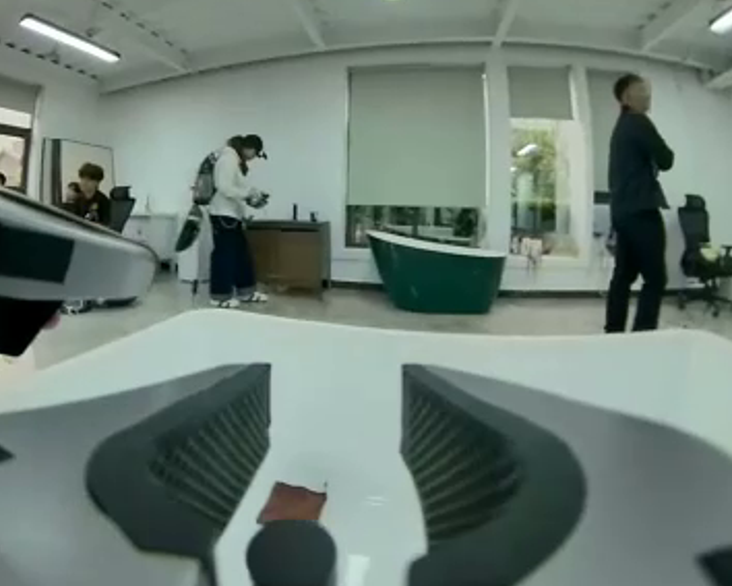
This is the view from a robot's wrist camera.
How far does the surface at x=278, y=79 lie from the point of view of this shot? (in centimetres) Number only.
307.6
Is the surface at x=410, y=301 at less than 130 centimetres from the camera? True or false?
false
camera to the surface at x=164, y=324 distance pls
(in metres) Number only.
0.704
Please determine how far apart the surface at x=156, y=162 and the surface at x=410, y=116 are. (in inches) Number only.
139.2
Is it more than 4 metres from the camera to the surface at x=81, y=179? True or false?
false
